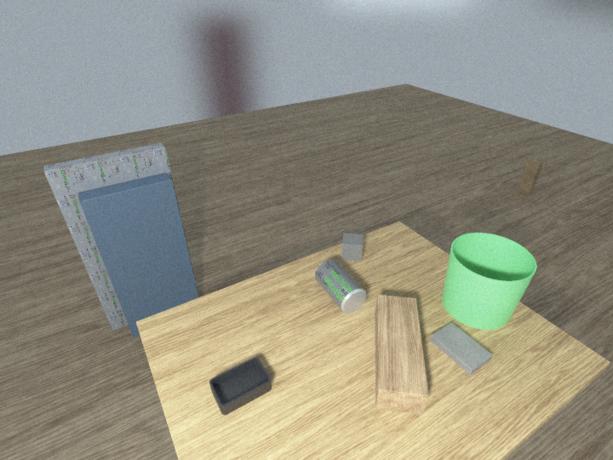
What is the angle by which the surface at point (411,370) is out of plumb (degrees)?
90
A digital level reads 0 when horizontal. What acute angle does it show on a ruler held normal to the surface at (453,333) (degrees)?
90
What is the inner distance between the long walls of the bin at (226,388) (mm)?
55
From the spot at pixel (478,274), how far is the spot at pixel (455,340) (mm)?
141
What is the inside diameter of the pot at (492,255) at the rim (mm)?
158
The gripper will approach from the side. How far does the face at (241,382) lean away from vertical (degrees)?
90
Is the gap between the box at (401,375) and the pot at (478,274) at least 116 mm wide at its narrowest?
No
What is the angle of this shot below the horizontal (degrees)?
34
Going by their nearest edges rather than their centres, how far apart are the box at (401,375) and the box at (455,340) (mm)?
30
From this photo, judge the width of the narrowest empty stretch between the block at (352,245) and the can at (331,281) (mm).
69
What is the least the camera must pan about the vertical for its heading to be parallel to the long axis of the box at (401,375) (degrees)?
9
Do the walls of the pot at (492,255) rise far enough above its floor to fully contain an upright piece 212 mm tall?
No
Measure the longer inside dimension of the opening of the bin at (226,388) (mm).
89
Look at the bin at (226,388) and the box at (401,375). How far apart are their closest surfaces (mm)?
186
